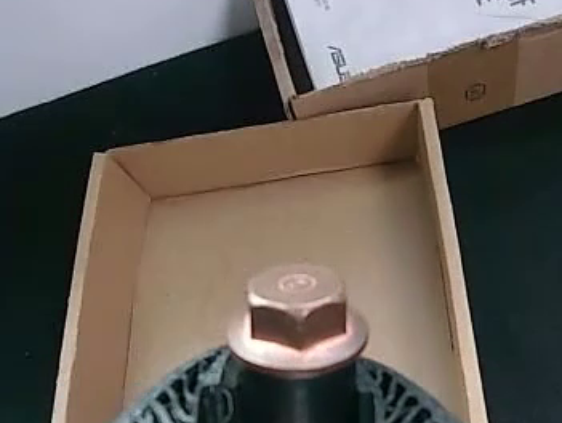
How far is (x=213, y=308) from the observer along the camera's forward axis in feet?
1.071

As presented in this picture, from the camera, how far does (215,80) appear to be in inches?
16.22

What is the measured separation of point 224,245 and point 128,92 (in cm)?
13.2

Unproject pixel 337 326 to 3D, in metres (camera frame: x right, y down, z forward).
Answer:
(0.009, 0.018, 0.111)

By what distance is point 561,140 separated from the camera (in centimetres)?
32.9

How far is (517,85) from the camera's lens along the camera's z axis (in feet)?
1.091

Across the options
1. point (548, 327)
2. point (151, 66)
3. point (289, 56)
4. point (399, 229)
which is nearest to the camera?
point (548, 327)

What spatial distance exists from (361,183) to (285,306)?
0.784ft

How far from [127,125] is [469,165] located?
19.1 cm

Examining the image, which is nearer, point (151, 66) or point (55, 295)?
point (55, 295)

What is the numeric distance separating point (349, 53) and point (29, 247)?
0.189 meters

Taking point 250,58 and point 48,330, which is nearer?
point 48,330

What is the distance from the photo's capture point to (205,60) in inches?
16.67

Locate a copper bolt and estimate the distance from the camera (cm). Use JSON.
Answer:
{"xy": [297, 314], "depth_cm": 10.6}

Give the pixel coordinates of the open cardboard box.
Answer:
[436,242]

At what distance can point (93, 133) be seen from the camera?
414 millimetres

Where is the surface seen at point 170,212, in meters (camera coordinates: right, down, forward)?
(-0.054, 0.001, 0.362)

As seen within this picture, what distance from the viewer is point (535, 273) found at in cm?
29.7

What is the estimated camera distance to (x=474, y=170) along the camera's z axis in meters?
0.333
